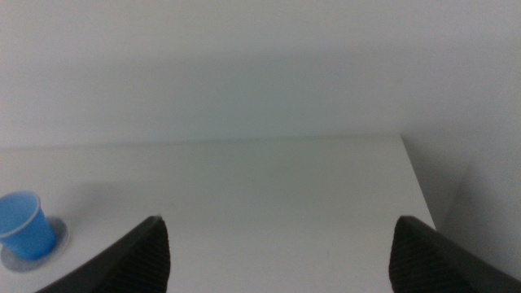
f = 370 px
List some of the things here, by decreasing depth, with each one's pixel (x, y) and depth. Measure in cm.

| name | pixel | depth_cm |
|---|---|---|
| gray saucer | [11, 262] | 52.1 |
| blue plastic cup | [25, 231] | 47.3 |

